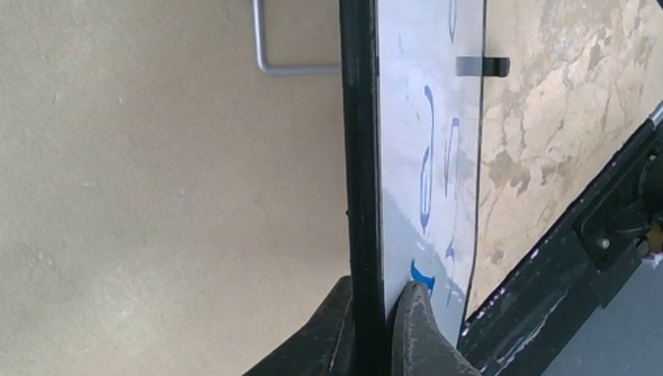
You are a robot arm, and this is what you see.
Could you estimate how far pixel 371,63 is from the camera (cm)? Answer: 9.4 centimetres
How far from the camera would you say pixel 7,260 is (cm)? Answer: 29.9 centimetres
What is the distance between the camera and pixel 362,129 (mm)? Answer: 97 millimetres
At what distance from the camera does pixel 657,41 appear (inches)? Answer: 18.5 inches
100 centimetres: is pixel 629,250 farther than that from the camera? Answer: Nope
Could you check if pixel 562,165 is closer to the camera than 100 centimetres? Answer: Yep
